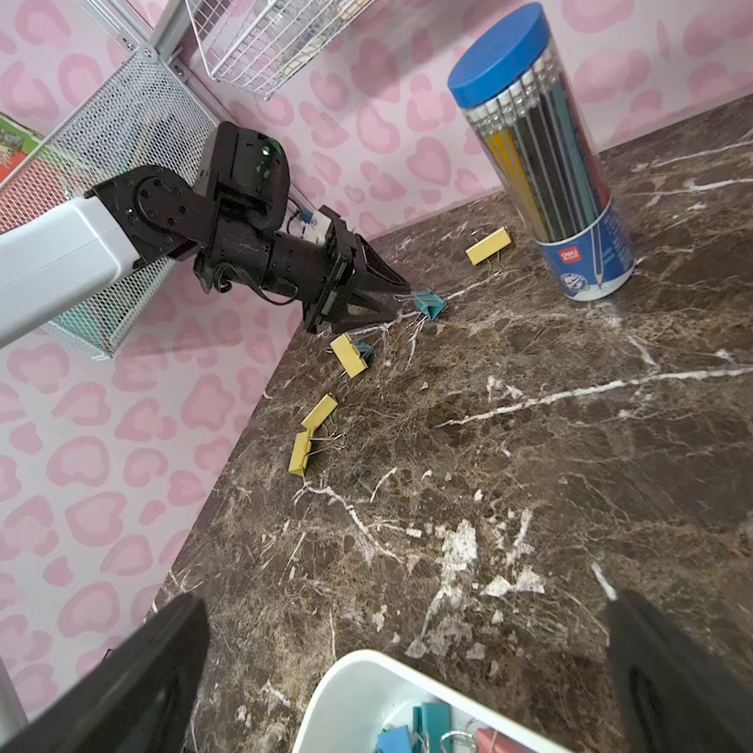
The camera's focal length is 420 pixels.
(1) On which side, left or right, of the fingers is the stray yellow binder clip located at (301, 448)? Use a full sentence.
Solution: To grasp the stray yellow binder clip located at (301, 448), the jaws have to slide left.
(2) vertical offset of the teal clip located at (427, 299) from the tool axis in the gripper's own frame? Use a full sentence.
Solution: For the arm to point straight at the teal clip located at (427, 299), its up/down shift in gripper coordinates is 6.4 cm down.
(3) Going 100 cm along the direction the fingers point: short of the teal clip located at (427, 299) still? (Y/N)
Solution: N
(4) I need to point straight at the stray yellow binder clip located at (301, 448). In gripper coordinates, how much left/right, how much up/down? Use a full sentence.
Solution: To line the gripper up with the stray yellow binder clip located at (301, 448) in its own frame, it should move 12.5 cm to the left and 21.8 cm down.
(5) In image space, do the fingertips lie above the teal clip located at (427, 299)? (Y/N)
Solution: N.
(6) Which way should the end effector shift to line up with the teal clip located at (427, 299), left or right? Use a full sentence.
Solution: With the gripper as reference, the teal clip located at (427, 299) sits to the right.
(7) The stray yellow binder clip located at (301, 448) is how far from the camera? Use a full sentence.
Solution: The camera depth at the stray yellow binder clip located at (301, 448) is 52.2 cm.
